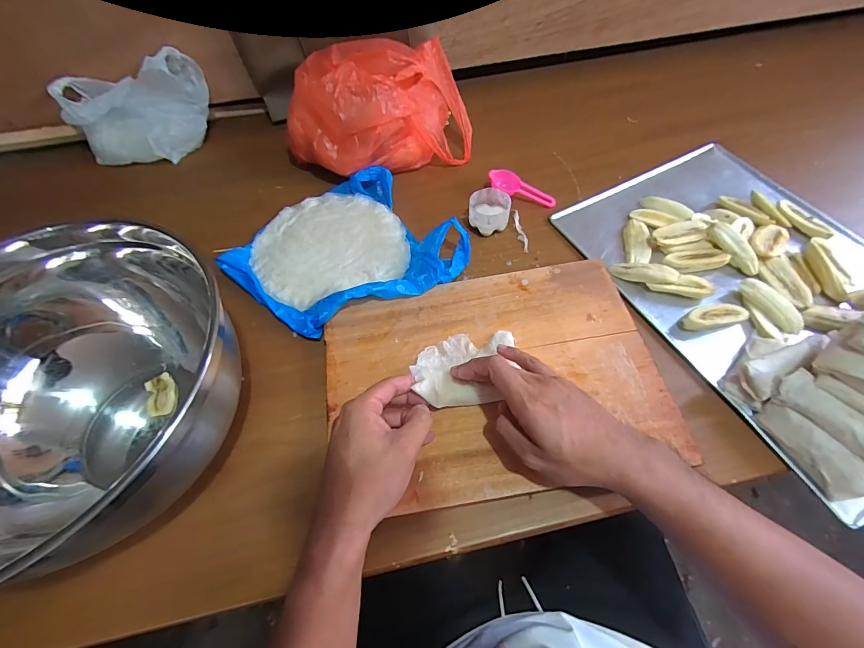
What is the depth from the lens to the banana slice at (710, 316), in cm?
44.6
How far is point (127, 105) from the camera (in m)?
0.578
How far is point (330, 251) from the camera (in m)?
0.530
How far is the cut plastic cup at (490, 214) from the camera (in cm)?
53.5
